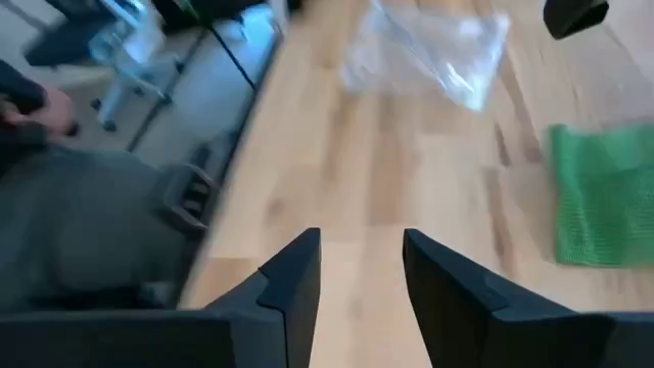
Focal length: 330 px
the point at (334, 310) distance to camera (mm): 223
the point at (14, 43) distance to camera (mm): 2078
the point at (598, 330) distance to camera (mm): 37
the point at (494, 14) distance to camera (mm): 364
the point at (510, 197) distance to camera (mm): 233
